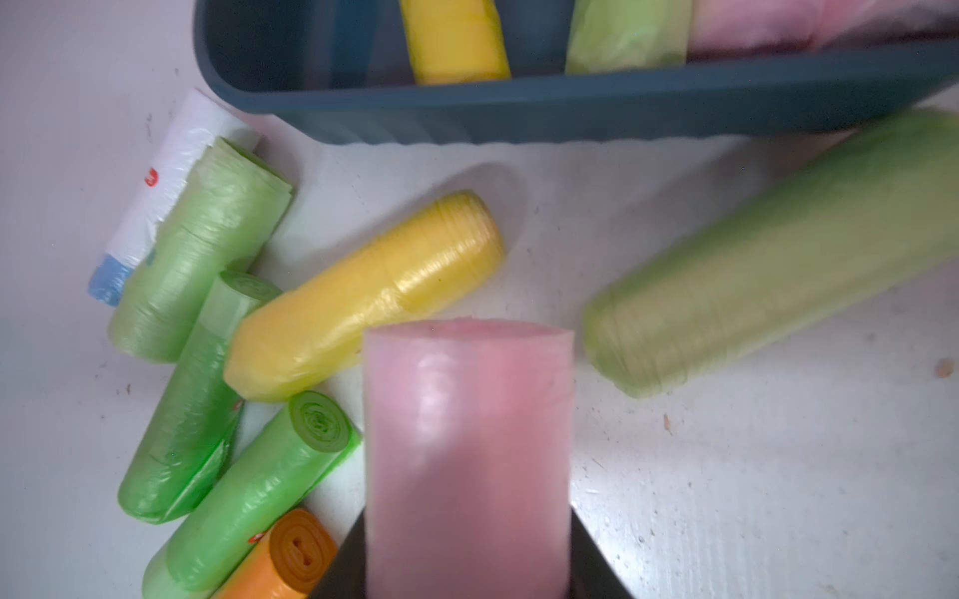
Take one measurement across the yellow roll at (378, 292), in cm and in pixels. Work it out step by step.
True size: about 16.1 cm
Edge pixels: (228, 384), (494, 222)
Size in pixels = sqrt((494 - 228)^2 + (384 - 222)^2) = 311 px
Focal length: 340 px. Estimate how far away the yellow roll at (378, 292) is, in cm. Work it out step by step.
Depth = focal length * true size / size in pixels = 340 * 16.1 / 311 = 17.6 cm
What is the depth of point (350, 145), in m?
0.229
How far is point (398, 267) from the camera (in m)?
0.166
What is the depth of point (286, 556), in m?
0.185
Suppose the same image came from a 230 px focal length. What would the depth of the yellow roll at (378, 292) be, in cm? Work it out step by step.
Depth = focal length * true size / size in pixels = 230 * 16.1 / 311 = 11.9 cm
